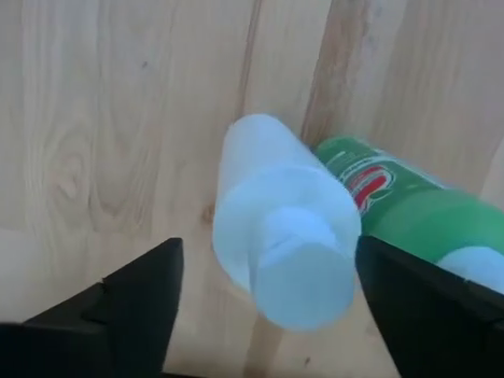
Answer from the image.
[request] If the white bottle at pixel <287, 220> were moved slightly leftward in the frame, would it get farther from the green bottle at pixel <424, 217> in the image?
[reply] yes
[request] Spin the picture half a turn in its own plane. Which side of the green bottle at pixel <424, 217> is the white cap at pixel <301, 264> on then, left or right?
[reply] right
